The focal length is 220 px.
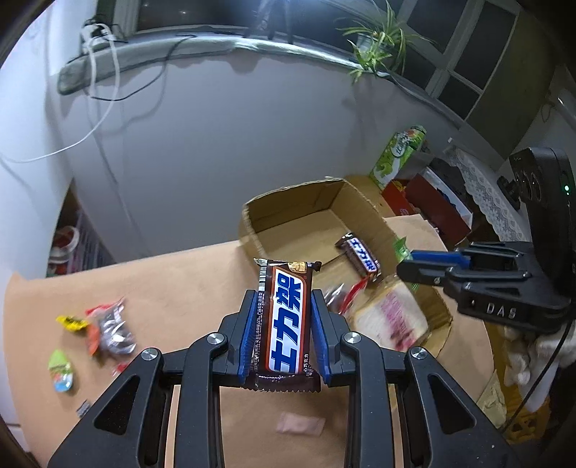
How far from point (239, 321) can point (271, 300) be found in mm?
22

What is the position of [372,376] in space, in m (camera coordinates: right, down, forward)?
(0.029, 0.044, 0.057)

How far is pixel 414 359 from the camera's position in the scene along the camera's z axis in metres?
0.062

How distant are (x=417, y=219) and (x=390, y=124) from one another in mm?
500

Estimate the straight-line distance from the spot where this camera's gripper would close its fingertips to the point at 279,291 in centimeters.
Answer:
2.3

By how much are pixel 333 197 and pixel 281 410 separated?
0.287 metres

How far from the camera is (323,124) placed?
24.14 inches

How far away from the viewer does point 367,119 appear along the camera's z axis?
639 mm

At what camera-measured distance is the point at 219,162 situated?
607mm

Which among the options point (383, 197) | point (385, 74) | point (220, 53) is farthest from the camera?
point (383, 197)

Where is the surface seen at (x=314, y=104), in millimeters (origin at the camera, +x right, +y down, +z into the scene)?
(86, -382, 544)

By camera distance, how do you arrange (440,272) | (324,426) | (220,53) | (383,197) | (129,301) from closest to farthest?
(440,272)
(324,426)
(129,301)
(220,53)
(383,197)

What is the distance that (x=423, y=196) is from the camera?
0.705 metres

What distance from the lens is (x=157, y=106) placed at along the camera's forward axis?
39.0cm

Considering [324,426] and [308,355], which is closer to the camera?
[308,355]

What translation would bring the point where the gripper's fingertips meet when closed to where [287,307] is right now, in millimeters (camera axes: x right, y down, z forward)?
(2, -1, -24)

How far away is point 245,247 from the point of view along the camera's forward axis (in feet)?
0.846

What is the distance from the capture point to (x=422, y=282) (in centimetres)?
14.4

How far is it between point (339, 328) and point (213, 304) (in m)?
0.169

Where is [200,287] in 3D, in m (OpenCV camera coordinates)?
(-0.092, 0.053, 0.228)

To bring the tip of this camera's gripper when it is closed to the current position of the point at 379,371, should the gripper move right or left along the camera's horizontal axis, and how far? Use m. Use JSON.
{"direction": "right", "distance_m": 0.032}

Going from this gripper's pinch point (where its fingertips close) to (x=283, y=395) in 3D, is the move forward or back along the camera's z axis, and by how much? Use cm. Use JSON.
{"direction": "forward", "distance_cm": 5.3}

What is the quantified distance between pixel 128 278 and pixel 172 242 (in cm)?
67.7

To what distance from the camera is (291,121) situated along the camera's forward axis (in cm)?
57.1

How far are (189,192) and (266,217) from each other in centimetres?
49.4

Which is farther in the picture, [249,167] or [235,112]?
[249,167]

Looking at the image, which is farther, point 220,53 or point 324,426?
point 220,53
